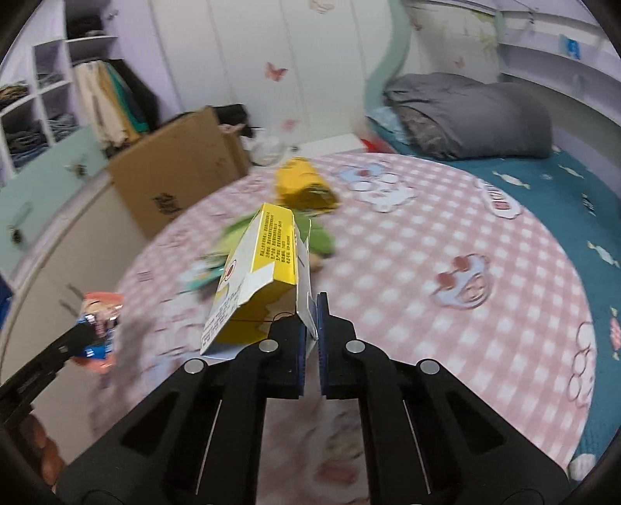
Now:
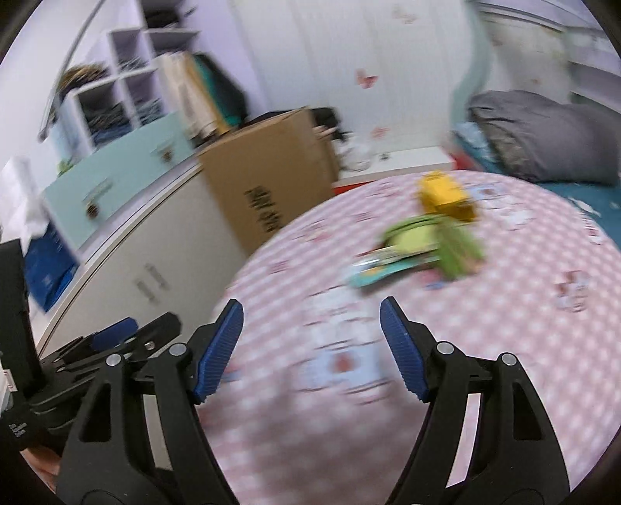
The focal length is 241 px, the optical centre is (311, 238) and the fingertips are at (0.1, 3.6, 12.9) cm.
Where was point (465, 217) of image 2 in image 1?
[322, 204]
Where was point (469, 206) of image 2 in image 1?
[323, 192]
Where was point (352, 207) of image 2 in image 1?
[216, 207]
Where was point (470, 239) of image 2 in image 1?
[320, 229]
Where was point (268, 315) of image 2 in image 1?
[130, 324]
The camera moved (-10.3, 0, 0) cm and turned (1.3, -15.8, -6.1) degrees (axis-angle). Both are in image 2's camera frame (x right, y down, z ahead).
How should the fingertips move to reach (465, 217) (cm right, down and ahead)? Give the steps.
In image 1: (322, 204)
Lens distortion: too large to triangulate
Estimated depth ~ 25.2 cm
Right of the camera ~ 18.9 cm
Down from the camera ~ -2.7 cm
From the fingertips = (right, down, depth) - fingertips = (18.9, -2.7, 25.2) - (0.1, 3.6, 12.9) = (18.8, -6.3, 12.3) cm
Would the fingertips close on that exact spot? no
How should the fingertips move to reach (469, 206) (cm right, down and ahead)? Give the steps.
In image 1: (323, 192)
Lens distortion: too large to triangulate
Estimated depth ~ 23.8 cm
Right of the camera ~ 18.7 cm
Down from the camera ~ -3.8 cm
From the fingertips = (right, down, depth) - fingertips = (18.7, -3.8, 23.8) - (0.1, 3.6, 12.9) = (18.6, -7.4, 10.9) cm
Would the fingertips close on that exact spot? no
